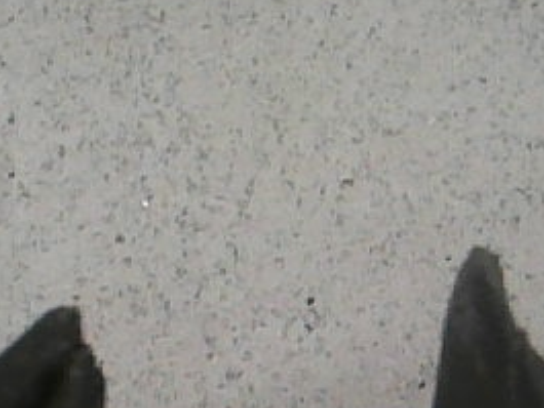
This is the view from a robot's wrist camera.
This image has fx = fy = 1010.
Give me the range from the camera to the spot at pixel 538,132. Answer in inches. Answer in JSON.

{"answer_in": 13.0}

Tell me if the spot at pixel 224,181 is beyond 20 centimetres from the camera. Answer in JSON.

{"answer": true}

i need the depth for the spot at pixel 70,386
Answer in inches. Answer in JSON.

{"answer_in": 4.1}

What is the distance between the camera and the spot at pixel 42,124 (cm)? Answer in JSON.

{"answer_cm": 32.3}

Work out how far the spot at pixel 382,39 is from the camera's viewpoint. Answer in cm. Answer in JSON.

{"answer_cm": 34.3}

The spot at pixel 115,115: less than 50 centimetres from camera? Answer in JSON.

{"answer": true}

